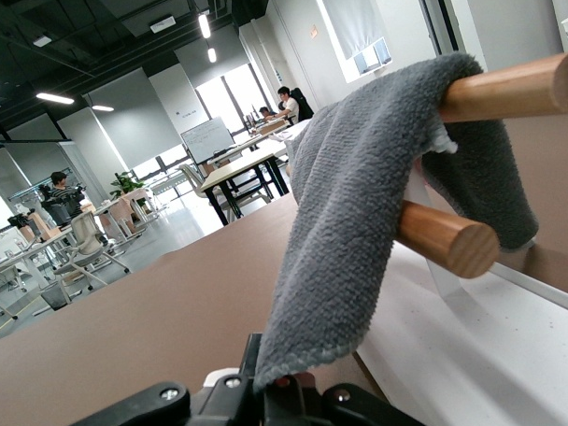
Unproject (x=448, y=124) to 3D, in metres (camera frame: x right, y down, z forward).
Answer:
(0.071, -0.038, 0.155)

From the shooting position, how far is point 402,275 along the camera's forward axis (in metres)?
0.278

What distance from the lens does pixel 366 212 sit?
0.107m

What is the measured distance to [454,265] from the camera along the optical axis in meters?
0.088

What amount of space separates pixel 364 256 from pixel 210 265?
438 mm

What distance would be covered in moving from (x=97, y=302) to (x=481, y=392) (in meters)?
0.621

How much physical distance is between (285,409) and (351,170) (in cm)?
7.3

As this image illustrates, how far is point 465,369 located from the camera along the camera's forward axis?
0.178 metres

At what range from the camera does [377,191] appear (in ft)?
0.354

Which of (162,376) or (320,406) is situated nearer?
(320,406)

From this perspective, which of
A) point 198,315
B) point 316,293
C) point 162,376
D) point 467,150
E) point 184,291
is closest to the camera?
point 316,293

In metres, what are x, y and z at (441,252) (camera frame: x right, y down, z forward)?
(0.040, 0.010, 0.090)

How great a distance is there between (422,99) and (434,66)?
0.053ft

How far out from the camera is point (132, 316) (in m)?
0.473

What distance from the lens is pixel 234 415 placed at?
9.6 centimetres

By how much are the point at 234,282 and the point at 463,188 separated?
29.4 cm

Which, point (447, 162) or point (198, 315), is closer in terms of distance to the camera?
point (447, 162)

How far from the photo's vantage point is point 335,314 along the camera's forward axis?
0.100m

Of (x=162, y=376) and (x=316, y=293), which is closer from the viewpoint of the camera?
(x=316, y=293)

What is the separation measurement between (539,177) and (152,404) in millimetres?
357

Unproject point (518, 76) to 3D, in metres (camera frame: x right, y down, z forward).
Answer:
(0.063, -0.037, 0.097)

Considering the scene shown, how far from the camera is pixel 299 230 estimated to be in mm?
137

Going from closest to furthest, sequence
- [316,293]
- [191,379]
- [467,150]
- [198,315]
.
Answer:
[316,293] → [467,150] → [191,379] → [198,315]
